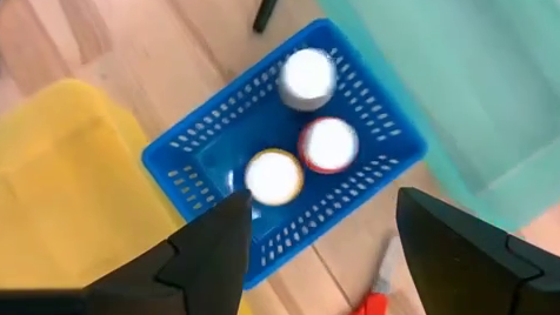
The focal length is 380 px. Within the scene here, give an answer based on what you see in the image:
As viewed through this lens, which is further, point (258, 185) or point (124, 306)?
point (258, 185)

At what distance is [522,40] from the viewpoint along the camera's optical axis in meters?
0.30

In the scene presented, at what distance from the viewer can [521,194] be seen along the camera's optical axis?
0.29 metres

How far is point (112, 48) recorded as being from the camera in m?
0.31

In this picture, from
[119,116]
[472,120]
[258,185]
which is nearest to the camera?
[258,185]

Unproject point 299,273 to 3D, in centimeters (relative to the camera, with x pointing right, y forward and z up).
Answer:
(1.6, 30.3, -9.1)

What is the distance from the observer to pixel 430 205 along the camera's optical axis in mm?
94

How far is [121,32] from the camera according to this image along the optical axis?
0.31 m

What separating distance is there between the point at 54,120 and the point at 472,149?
0.32 meters

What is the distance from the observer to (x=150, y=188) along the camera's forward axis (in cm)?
30.7

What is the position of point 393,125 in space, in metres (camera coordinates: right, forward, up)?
(0.077, 0.256, 0.022)

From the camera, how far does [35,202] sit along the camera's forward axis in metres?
0.31

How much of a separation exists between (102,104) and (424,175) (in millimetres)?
242

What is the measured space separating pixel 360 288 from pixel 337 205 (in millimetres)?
84

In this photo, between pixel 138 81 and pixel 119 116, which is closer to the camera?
pixel 119 116

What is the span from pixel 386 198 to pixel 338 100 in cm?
8.6

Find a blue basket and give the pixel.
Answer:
(337, 176)

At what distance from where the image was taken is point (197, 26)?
1.005 ft
